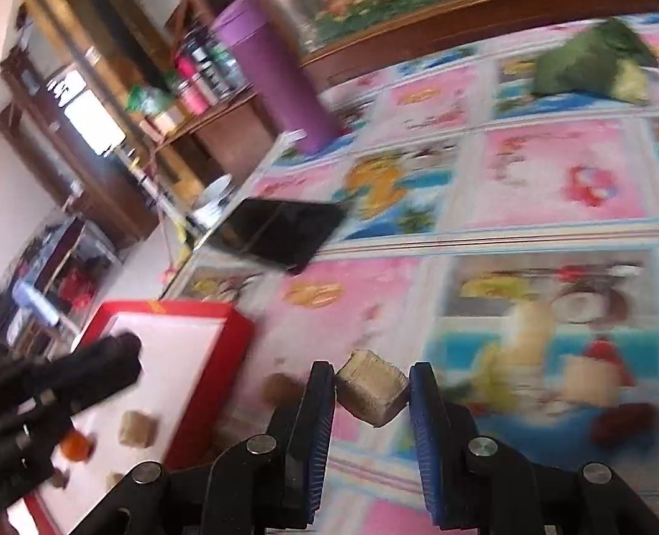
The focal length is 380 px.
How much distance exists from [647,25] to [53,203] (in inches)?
217.38

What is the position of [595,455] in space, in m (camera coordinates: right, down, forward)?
(0.104, 0.075, 0.111)

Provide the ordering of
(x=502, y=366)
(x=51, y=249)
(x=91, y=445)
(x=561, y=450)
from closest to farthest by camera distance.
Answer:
(x=561, y=450)
(x=502, y=366)
(x=91, y=445)
(x=51, y=249)

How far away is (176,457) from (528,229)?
0.851 feet

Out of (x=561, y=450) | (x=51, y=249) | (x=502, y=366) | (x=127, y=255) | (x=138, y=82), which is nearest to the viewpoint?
(x=561, y=450)

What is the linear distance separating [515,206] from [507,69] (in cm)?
22.8

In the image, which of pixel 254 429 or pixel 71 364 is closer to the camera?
pixel 71 364

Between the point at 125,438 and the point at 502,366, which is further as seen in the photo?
the point at 125,438

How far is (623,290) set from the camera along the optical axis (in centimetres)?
14.7

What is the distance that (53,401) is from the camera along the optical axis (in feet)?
0.385

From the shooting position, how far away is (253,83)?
416 mm

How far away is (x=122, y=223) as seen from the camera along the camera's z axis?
3.419m

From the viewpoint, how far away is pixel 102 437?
11.02 inches

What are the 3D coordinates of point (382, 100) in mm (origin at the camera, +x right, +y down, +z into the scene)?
(66, -219, 462)

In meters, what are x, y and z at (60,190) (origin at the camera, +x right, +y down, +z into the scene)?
(-3.387, -0.965, 3.839)

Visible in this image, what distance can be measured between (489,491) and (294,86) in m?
0.442

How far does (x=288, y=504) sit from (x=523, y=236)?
0.651ft

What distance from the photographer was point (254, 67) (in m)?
0.395

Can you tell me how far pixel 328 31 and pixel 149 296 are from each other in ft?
6.872

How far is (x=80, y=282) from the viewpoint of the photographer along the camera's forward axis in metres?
3.489

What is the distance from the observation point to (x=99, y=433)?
11.23 inches

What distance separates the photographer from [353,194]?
0.342 m

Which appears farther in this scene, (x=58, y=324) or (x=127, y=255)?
(x=127, y=255)
